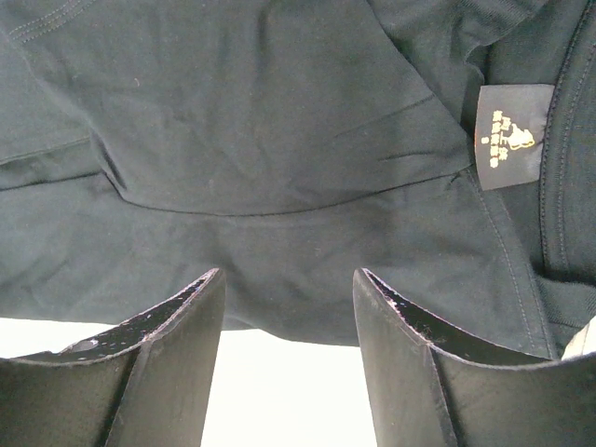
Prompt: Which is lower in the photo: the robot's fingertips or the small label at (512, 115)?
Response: the robot's fingertips

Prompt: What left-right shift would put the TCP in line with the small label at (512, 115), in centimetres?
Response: right: 10.2 cm

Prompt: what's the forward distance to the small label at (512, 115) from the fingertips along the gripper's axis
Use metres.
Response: approx. 0.064 m

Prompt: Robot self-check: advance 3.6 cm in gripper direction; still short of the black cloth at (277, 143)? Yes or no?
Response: yes

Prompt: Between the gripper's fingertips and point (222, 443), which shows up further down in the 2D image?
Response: point (222, 443)

